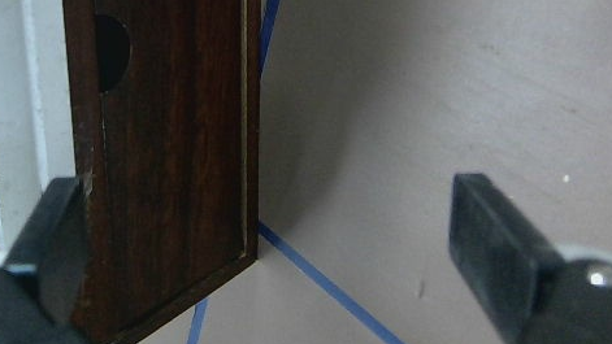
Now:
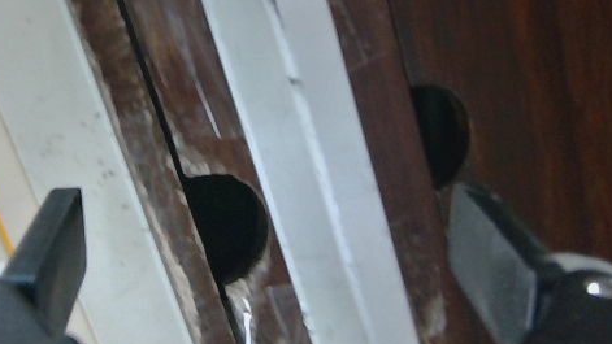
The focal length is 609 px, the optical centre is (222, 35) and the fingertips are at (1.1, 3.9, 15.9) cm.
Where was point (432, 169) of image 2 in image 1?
[100, 76]
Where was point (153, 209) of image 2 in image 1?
out of view
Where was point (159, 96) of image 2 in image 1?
out of view
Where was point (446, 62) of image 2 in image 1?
[121, 2]
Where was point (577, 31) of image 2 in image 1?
[206, 2]
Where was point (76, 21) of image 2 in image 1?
out of view
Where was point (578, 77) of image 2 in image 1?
[202, 32]
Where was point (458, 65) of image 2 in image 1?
[128, 6]
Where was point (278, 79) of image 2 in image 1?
out of view
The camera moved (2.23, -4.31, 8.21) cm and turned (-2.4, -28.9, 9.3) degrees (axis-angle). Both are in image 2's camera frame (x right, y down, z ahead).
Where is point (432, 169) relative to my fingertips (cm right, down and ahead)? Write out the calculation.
In image 1: (100, 76)
Lens distortion: small
Corrected for the turn = (100, 76) rotated by (2.4, 28.9, -9.3) degrees = (420, 45)
Parallax in y = 45 - 169 = -124 px
Pixels from centre = 45 - 35 = 10 px
Depth = (focal length × move down - pixels from centre × move ahead) / parallax = (609 × (-4.31) - 10 × 8.21) / (-124) = (-2624.79 - 82.1) / (-124) = -2706.89 / (-124) = 21.8 cm
Right of the camera = (x - centre x) × depth / focal length = (432 - 222) × 21.8 / 609 = 7.5 cm
Down from the camera = (y - centre y) × depth / focal length = (169 - 35) × 21.8 / 609 = 4.8 cm
Offset = (right, down, depth) - fingertips = (7.5, 4.8, 21.8) - (1.1, 3.9, 15.9) = (6.4, 0.9, 5.9) cm
Between the fingers? no
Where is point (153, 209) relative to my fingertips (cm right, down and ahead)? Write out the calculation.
In image 1: out of view, so can't triangulate
Depth by eye ≈ 19.5 cm
Right of the camera = (x - centre x) × depth / focal length = (153 - 222) × 19.5 / 609 = -2.2 cm
Down from the camera = (y - centre y) × depth / focal length = (209 - 35) × 19.5 / 609 = 5.6 cm
Offset = (right, down, depth) - fingertips = (-2.2, 5.6, 19.5) - (1.1, 3.9, 15.9) = (-3.3, 1.7, 3.6) cm
Between the fingers? no
